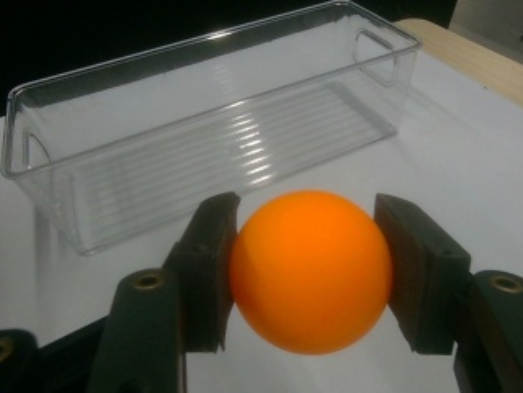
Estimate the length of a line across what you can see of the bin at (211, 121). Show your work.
True size ≈ 24.4 cm
Edges: (15, 181), (413, 67)
Size in the image = √((413 − 15)² + (181 − 67)²) = 414 px
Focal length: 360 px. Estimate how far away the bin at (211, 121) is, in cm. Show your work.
Distance = focal length × true size / size in the image = 360 × 24.4 / 414 = 21.2 cm
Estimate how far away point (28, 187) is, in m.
0.18
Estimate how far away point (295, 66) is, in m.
0.31
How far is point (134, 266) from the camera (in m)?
0.22
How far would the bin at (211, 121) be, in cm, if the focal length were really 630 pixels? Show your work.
Distance = focal length × true size / size in the image = 630 × 24.4 / 414 = 37.1 cm
